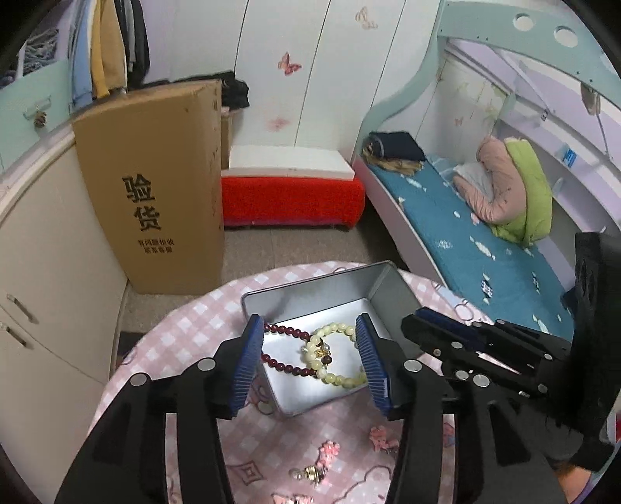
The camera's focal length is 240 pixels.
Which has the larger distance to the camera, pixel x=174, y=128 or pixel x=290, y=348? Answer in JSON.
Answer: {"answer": "pixel x=174, y=128"}
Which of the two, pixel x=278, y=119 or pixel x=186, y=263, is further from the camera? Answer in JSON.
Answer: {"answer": "pixel x=278, y=119"}
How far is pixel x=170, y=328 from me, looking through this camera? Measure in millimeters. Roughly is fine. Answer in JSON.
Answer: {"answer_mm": 205}
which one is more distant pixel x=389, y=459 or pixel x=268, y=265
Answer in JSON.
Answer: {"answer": "pixel x=268, y=265"}
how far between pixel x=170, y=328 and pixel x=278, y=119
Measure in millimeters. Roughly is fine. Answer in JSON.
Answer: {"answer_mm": 1304}
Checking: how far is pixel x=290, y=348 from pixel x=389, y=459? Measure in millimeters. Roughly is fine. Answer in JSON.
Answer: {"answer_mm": 149}
